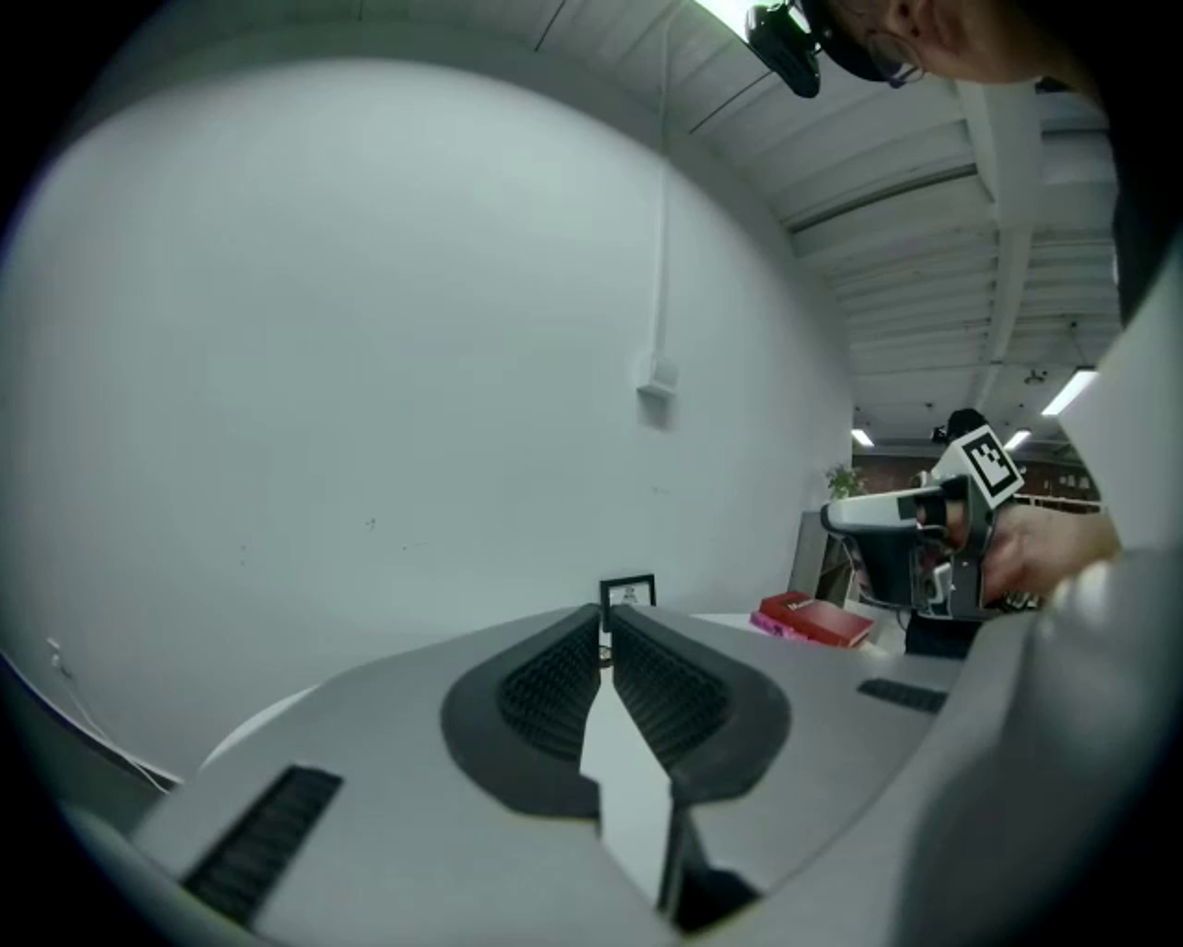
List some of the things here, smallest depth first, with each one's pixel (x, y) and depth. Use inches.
red box: [823, 622]; 19.7 in
white wall outlet box: [657, 376]; 23.1 in
green potted plant: [843, 481]; 43.3 in

